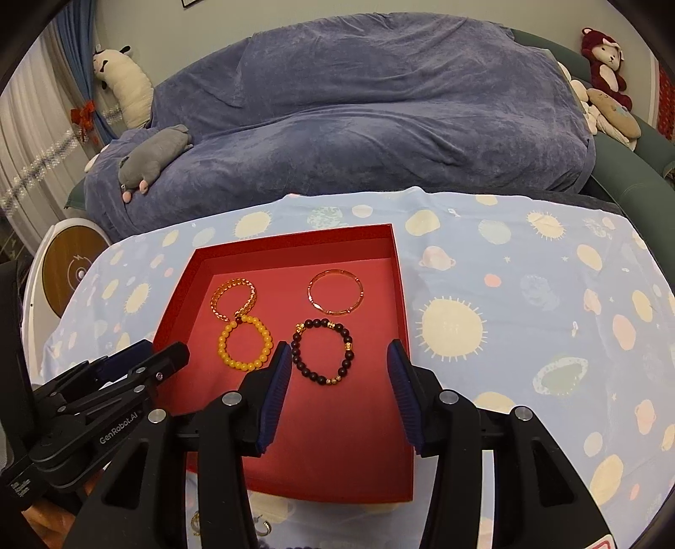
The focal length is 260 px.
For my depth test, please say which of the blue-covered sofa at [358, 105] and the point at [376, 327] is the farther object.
Ranking the blue-covered sofa at [358, 105] and the point at [376, 327] by depth, the farther comes out as the blue-covered sofa at [358, 105].

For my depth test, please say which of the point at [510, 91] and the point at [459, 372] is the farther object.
Ranking the point at [510, 91] and the point at [459, 372] by depth, the farther comes out as the point at [510, 91].

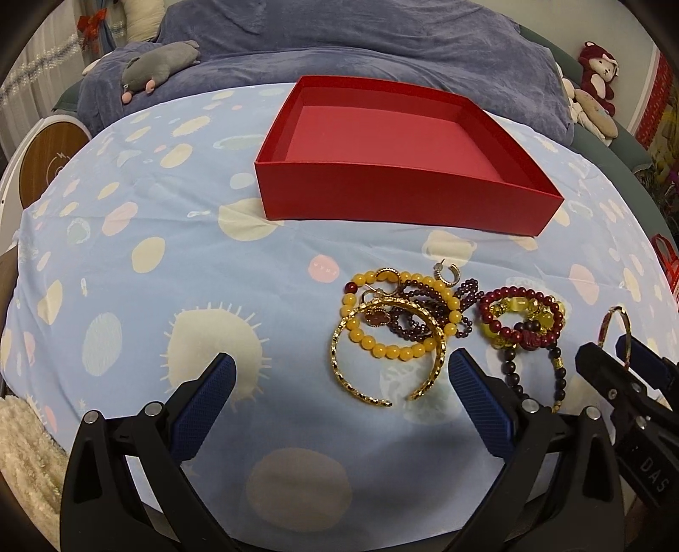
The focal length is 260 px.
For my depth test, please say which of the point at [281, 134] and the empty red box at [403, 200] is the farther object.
Ranking the point at [281, 134] and the empty red box at [403, 200] by depth, the farther comes out as the point at [281, 134].

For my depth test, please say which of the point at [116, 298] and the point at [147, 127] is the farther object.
Ranking the point at [116, 298] and the point at [147, 127] by depth, the farther comes out as the point at [147, 127].

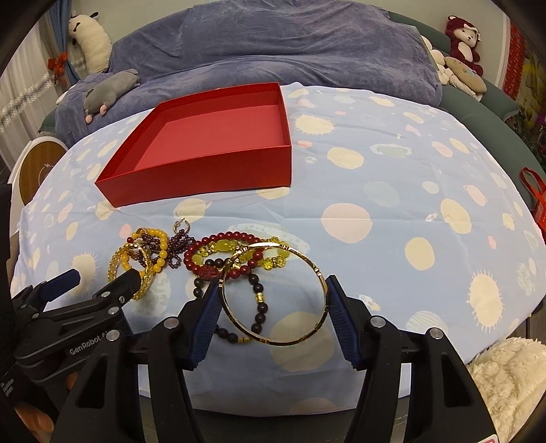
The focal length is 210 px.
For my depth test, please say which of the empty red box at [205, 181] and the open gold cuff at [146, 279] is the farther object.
Ranking the empty red box at [205, 181] and the open gold cuff at [146, 279] by depth, the farther comes out as the empty red box.

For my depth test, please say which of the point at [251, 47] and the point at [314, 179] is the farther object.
Ranking the point at [251, 47] and the point at [314, 179] by depth, the farther comes out as the point at [251, 47].

